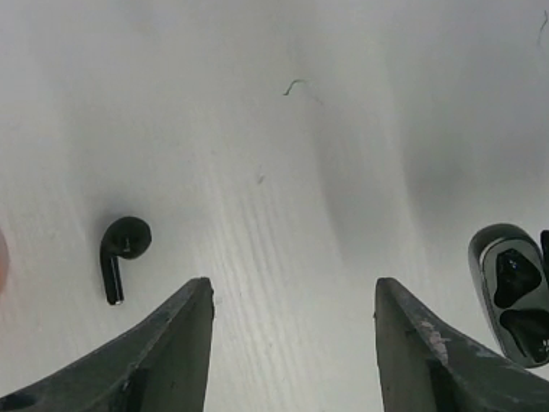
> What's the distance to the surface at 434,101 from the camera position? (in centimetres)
25.1 cm
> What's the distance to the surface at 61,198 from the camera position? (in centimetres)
20.1 cm
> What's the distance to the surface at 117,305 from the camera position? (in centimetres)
21.2 cm
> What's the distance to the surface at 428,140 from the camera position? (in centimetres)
25.2 cm
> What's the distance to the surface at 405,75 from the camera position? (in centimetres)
24.5 cm
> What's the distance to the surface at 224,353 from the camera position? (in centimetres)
22.9 cm
